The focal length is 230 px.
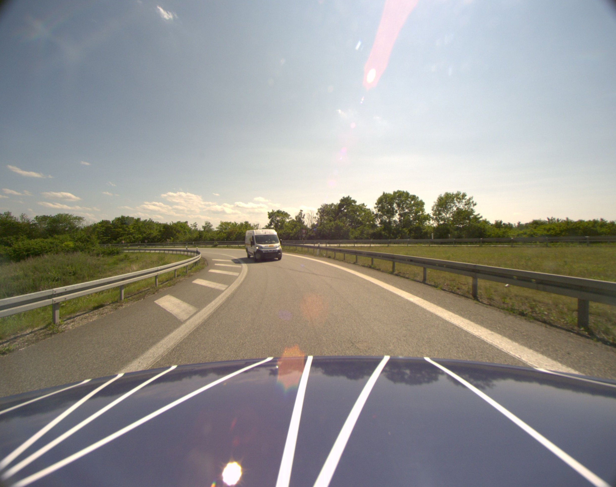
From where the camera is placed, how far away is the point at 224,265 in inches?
659

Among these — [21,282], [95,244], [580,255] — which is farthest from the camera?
[95,244]

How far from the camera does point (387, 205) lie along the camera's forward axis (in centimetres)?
4245

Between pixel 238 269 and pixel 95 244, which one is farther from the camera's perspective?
pixel 95 244

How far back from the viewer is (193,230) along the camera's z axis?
72.3 m

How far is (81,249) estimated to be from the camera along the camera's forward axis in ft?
133

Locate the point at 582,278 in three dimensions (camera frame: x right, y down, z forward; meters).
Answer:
(8.64, 1.09, 7.00)

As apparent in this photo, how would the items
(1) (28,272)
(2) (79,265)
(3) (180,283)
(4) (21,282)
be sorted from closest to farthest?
1. (3) (180,283)
2. (4) (21,282)
3. (1) (28,272)
4. (2) (79,265)

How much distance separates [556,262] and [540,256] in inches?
96.9

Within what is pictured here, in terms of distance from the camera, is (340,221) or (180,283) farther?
(340,221)

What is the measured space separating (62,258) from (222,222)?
4423 centimetres

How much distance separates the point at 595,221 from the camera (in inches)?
966

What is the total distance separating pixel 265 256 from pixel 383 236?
78.7ft

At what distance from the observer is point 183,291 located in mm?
8397

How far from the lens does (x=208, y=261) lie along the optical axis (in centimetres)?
2153

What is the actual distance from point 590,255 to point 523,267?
637 cm

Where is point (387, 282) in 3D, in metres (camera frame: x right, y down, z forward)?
(2.77, 1.33, 7.82)

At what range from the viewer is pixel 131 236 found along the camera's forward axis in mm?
76974

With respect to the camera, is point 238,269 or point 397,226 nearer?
point 238,269

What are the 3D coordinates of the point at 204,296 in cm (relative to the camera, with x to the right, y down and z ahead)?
(-335, 171, 742)

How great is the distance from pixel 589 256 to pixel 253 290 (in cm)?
1678

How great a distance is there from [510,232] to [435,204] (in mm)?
9605

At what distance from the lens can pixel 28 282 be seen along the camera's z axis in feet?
76.9
